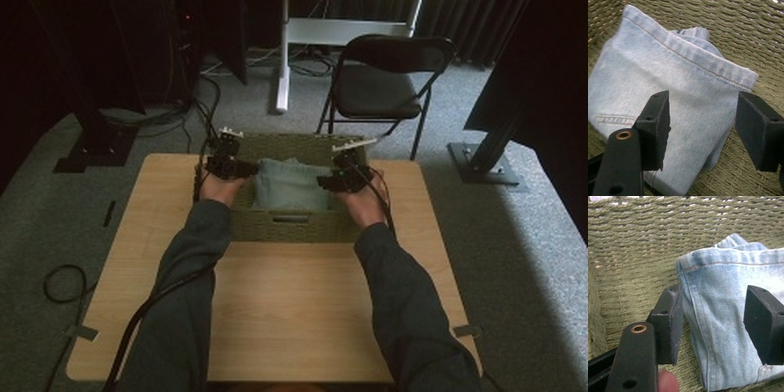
**Question:** Camera-to-point at (703,344) range, in centimeters?
**Answer:** 19.1 centimeters

**Question:** The point at (607,306) vs the point at (732,261): how much deeper into the scene is the first, in centimeters?
**Answer:** 5.6 centimeters

**Question:** How far does the folded light-blue denim garment at (723,315) lie from the point of view of this shot, in centimeters?
**Answer:** 18.2 centimeters

**Question:** camera to the point at (717,288) distance pls
Measure in centimeters.
**Answer:** 18.1 centimeters

**Question:** What's the z-distance of the point at (718,295) from the camera, in centimeters?
**Answer:** 18.1 centimeters

**Question:** What's the length of the vector from the folded light-blue denim garment at (723,315) to the point at (718,295), in centimeters?
**Answer:** 2.2 centimeters

**Question:** I'd like the distance from the camera to the point at (756,207). Measure in centimeters.
**Answer:** 26.7 centimeters

**Question:** Need depth of the point at (763,221) from the camera. Measure in centimeters.
**Answer:** 29.8 centimeters

